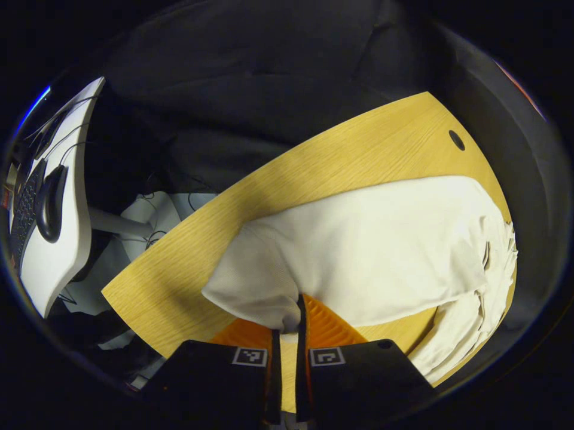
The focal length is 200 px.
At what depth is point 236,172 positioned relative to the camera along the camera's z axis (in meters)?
0.88

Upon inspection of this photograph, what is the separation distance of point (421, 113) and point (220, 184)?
2.967 feet

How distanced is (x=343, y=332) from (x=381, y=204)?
0.14m

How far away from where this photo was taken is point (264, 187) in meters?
0.16

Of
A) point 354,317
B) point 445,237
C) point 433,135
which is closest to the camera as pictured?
point 354,317

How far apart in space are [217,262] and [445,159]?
352mm

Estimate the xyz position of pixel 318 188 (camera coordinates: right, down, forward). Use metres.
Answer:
(0.028, -0.027, 0.165)

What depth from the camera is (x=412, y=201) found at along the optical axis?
0.592 ft

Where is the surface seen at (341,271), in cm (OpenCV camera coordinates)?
(4.7, 5.6, 15.5)

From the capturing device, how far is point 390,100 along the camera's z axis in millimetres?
492

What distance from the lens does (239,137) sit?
2.341ft

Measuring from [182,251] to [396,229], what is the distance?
0.20m

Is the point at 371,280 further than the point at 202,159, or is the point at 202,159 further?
the point at 202,159

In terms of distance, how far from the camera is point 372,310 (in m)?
0.15

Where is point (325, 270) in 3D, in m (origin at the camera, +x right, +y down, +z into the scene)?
(0.032, 0.053, 0.153)

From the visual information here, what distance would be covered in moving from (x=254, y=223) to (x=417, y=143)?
25.0cm

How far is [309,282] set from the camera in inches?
5.86

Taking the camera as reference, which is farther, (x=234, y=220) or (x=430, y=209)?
(x=430, y=209)

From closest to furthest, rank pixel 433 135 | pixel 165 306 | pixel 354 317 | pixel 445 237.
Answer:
pixel 165 306, pixel 354 317, pixel 445 237, pixel 433 135

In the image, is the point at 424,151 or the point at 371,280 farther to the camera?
the point at 424,151

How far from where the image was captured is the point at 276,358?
65mm

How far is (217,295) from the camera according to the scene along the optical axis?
0.414 ft
